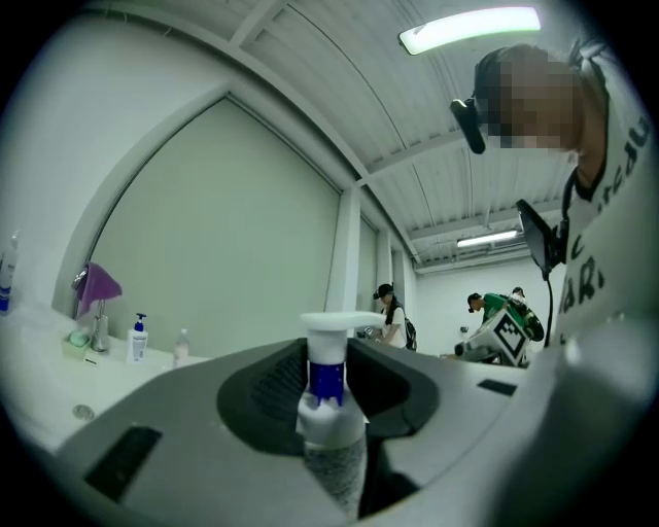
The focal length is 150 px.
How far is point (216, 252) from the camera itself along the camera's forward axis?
74.9cm

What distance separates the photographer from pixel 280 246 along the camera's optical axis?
109.3 centimetres

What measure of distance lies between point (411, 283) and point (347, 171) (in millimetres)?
2857

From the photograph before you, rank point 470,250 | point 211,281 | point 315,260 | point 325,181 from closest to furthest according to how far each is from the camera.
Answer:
point 211,281, point 315,260, point 325,181, point 470,250

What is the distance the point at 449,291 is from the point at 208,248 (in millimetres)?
4686

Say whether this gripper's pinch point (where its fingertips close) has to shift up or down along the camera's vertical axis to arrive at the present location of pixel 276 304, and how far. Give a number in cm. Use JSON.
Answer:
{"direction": "down", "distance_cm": 20.3}

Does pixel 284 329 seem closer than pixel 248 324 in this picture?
No

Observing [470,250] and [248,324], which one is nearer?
[248,324]

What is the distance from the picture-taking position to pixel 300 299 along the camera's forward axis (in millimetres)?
1163

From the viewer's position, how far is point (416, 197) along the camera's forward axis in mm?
2192

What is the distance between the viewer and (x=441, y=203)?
2.197m

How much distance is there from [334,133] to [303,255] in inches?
50.29

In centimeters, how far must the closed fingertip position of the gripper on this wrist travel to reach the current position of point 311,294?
117.1

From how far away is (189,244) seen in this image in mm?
641

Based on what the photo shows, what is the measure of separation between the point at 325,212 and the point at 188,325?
4.789 feet

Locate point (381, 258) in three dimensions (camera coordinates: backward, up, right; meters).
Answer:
(-2.399, 0.113, 0.841)

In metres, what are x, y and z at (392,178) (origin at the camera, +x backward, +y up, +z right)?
(-1.963, 1.253, 0.917)

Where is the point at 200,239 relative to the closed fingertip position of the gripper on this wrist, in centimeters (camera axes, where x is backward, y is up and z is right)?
(-57.6, 19.6, -69.1)

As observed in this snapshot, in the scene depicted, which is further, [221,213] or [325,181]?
[325,181]

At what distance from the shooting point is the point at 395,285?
2.933 m

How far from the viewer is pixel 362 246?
212.6cm

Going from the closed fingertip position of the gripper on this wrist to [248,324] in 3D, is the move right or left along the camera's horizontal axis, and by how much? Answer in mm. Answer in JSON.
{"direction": "left", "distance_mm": 480}

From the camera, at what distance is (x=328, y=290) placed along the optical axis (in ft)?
4.648

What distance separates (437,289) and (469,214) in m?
2.120

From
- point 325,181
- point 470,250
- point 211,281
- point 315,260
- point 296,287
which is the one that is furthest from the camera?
point 470,250

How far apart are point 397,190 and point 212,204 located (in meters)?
2.384

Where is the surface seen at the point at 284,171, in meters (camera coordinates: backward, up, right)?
(-1.208, 0.827, -0.383)
